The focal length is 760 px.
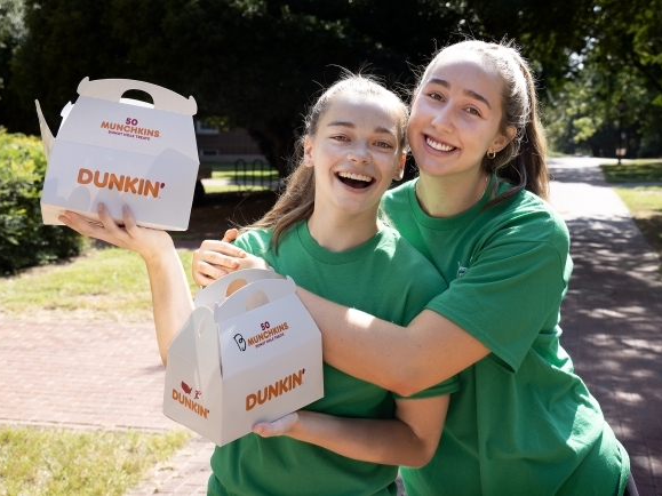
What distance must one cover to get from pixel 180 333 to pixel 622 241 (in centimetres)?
1300

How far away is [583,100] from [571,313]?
46.9 m

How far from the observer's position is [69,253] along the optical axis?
38.9 ft

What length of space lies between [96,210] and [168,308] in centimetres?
30

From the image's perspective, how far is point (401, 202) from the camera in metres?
2.22

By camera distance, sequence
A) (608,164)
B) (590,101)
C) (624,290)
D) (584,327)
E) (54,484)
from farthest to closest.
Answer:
(590,101) → (608,164) → (624,290) → (584,327) → (54,484)

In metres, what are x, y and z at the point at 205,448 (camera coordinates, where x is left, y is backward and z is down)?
(0.79, -4.77, 1.25)

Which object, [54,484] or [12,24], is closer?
[54,484]

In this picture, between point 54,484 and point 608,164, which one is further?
point 608,164

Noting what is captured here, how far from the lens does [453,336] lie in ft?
5.46

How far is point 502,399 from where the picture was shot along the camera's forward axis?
181cm

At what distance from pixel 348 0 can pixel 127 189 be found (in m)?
13.8

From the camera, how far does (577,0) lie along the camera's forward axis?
13767 millimetres

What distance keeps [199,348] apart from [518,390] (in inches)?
31.0

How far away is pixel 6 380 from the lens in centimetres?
614

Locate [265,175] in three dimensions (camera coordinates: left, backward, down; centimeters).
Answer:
(259, -3023, -288)

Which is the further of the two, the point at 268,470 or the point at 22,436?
the point at 22,436

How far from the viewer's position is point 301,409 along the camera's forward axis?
5.65 feet

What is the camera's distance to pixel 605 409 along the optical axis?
17.9ft

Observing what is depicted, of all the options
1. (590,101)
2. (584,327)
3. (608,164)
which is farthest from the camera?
(590,101)

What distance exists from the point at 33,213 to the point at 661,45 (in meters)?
22.8

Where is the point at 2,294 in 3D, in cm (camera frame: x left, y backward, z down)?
(389, -908, 55)

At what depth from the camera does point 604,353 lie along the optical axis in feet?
22.2
